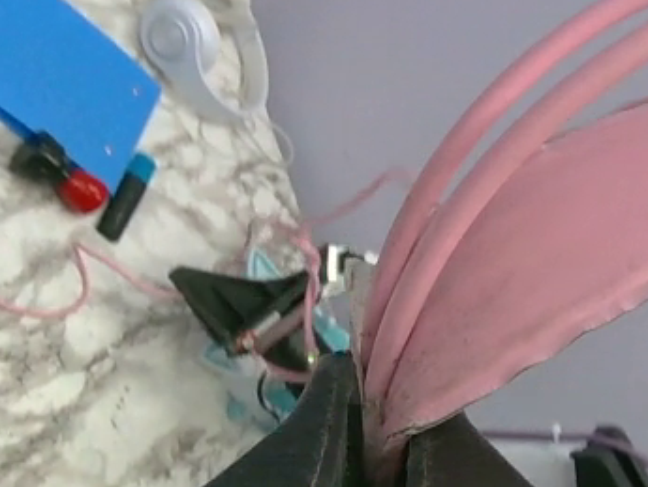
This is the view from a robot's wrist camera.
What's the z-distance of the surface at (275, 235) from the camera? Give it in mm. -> 954 mm
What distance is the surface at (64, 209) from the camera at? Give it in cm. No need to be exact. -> 70 cm
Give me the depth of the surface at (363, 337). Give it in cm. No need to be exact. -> 12 cm
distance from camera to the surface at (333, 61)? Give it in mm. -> 1017 mm
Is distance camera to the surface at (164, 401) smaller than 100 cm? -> yes
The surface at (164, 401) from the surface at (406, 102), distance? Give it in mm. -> 490 mm
